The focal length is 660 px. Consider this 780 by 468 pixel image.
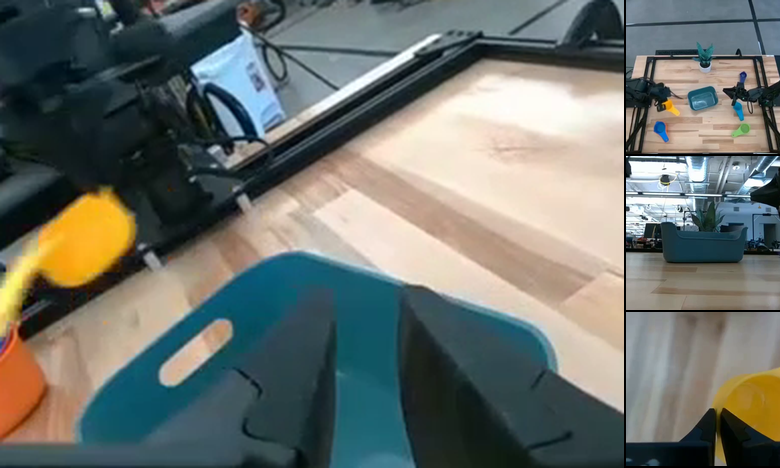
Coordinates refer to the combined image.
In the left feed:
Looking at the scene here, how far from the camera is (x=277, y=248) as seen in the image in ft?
1.87

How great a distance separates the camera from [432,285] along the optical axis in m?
0.42

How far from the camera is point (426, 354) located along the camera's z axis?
86 mm

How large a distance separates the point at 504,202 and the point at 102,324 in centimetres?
36.8

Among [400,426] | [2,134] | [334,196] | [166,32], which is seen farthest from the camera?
[334,196]

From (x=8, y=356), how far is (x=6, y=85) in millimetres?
232

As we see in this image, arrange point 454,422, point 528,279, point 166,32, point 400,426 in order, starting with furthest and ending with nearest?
point 166,32, point 528,279, point 400,426, point 454,422

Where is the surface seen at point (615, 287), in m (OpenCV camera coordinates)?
(0.161, 0.028, 0.351)

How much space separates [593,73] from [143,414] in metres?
0.47

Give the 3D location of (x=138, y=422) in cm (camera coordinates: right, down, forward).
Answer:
(-8.9, 9.6, 33.9)

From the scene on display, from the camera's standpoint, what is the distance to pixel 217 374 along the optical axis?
362mm

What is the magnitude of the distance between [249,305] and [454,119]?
1.130ft

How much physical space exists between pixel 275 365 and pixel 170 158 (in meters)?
0.60

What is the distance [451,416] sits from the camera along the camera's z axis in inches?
3.04

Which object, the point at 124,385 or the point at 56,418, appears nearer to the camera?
the point at 124,385

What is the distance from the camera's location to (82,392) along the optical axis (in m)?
0.52

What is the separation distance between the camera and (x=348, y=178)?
0.62 metres

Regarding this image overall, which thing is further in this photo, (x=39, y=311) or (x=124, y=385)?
(x=39, y=311)

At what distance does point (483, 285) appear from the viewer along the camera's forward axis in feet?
1.32

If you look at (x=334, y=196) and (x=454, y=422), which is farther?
(x=334, y=196)

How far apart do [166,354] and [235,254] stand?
25.2 centimetres

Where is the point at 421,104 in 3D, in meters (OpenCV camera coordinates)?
(0.117, -0.140, 0.701)

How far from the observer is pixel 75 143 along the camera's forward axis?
437mm
